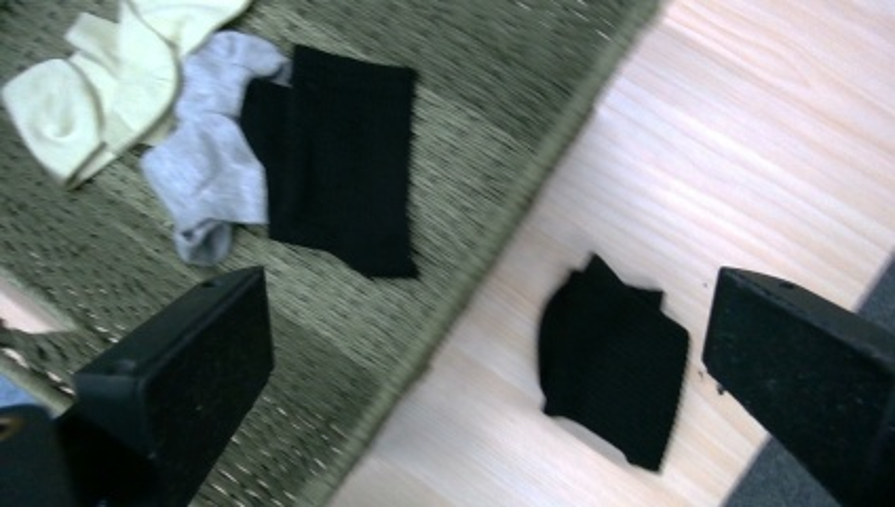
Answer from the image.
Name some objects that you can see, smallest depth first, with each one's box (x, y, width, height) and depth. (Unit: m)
black sock: [538, 256, 150, 215]; 0.243 m
black sock: [241, 46, 175, 231]; 0.257 m
gray sock: [141, 32, 146, 232]; 0.266 m
green woven basket: [0, 0, 656, 505]; 0.272 m
cream sock: [2, 0, 249, 188]; 0.294 m

